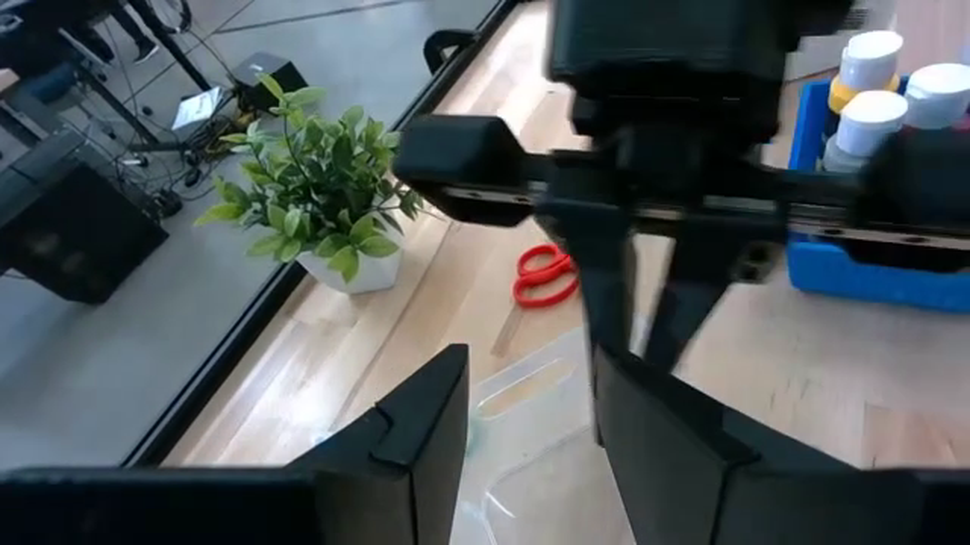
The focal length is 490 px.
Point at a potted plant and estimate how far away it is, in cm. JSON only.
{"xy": [323, 191], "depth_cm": 36.7}
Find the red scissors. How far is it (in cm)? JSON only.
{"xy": [541, 279], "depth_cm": 37.7}
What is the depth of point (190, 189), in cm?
281.5
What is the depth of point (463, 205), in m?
0.21
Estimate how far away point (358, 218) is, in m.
0.37
